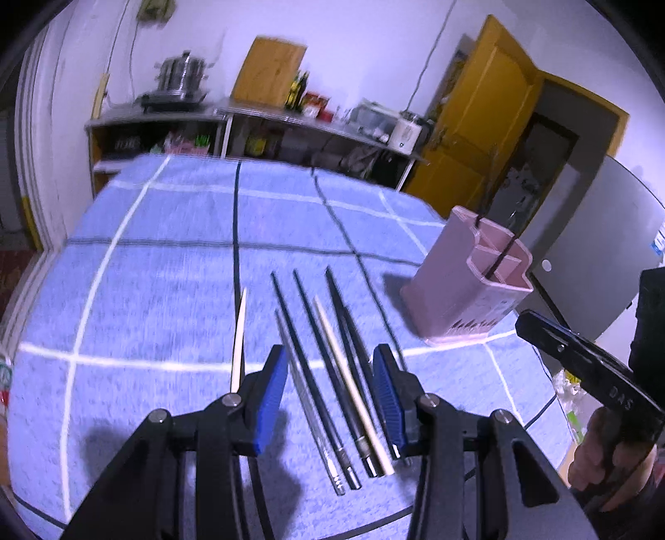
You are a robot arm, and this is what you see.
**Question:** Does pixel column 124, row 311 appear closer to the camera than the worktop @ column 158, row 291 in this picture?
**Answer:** yes

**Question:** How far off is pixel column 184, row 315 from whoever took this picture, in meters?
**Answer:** ~0.209 meters

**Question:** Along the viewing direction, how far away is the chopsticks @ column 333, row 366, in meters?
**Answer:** ~0.230 meters

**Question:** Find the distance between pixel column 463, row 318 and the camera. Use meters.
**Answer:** ~0.266 meters

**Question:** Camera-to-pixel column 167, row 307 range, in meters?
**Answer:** ~0.206 meters

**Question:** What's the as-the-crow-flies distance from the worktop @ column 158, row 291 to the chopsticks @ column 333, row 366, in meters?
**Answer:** ~0.187 meters

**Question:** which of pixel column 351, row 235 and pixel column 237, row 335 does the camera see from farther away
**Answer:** pixel column 351, row 235

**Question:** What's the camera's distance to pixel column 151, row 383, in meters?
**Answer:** ~0.156 meters

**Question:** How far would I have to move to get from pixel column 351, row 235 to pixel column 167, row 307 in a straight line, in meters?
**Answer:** ~0.286 meters

